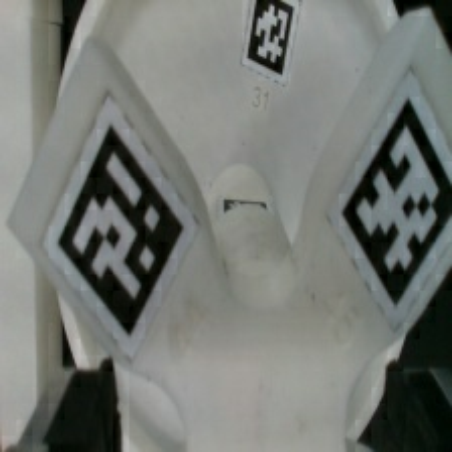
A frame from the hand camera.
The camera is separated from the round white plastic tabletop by 0.079 metres.
